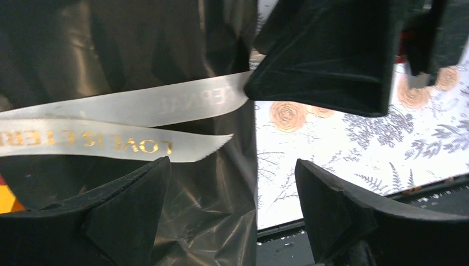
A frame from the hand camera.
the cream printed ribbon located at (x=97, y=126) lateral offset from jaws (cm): left: 8.6
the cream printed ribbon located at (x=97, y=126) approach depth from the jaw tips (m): 0.020
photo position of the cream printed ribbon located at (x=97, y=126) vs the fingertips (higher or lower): higher
